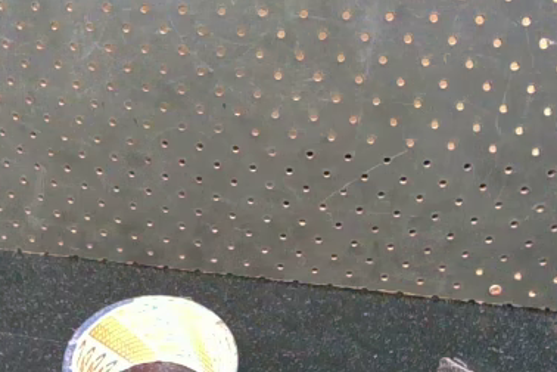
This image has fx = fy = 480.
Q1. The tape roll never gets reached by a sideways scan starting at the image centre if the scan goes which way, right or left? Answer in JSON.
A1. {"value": "right"}

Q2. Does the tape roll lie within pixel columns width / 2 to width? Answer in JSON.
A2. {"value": "no"}

